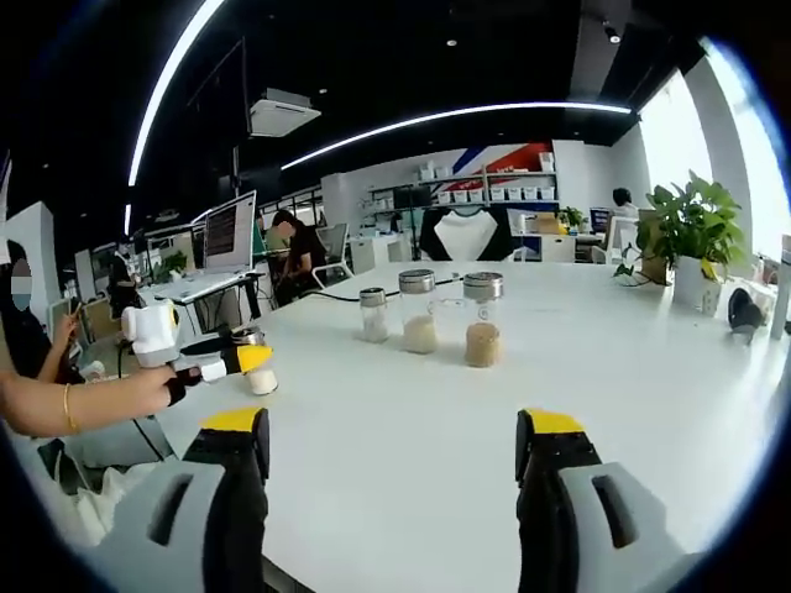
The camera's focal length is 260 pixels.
How wide must the gripper open to fit around the small jar at (415, 283)? Report lengths in inches.
=> Around 1.8in, I'd say.
How long is the small jar at (415, 283) in reality? Report lengths in inches.
=> Roughly 4.9in at its longest.
